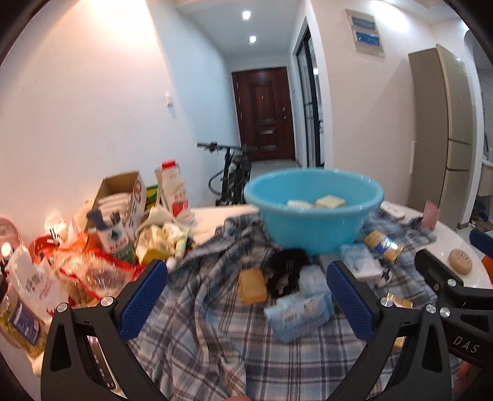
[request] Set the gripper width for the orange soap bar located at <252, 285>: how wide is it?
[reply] Around 1.7 inches across.
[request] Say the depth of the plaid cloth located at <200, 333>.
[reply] Estimated at 8.1 inches.
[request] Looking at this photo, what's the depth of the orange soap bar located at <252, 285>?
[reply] Close to 11.1 inches.
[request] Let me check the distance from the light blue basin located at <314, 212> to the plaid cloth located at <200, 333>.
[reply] Roughly 9.0 inches in a straight line.
